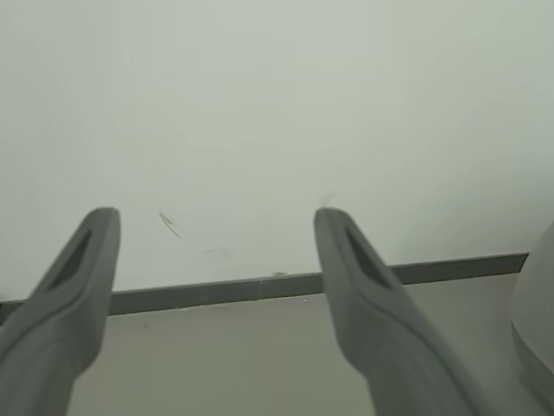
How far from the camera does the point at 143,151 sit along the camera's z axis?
734 mm

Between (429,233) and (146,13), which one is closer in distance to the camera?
(146,13)

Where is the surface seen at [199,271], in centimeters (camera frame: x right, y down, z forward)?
(-13.7, 11.0, 86.2)

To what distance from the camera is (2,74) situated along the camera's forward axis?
634 mm

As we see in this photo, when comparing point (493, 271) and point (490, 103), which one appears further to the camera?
point (493, 271)

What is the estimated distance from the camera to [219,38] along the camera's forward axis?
2.244 feet

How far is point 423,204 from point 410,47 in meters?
0.286

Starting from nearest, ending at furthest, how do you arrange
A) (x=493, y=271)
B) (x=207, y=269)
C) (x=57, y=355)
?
1. (x=57, y=355)
2. (x=207, y=269)
3. (x=493, y=271)

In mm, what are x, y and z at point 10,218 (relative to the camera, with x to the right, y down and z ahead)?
(-418, 17, 731)

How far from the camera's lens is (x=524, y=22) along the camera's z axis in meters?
0.778

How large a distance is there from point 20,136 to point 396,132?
0.587 meters

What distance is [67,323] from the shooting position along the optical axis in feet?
0.257

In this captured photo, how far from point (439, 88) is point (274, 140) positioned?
0.905 feet

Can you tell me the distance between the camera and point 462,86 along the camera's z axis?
2.650 ft

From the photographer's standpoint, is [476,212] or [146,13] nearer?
[146,13]

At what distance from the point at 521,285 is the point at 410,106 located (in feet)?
1.025

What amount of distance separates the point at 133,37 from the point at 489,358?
75.5cm

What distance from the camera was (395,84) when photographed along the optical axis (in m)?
0.779

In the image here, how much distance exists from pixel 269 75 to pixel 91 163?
30.2cm

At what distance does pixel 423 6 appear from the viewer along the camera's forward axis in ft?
2.391

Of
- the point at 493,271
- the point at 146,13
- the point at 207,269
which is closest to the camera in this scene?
the point at 146,13

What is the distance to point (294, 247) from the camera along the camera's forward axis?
2.904 ft

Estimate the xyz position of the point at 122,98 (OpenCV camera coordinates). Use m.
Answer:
(-0.224, -0.160, 0.689)
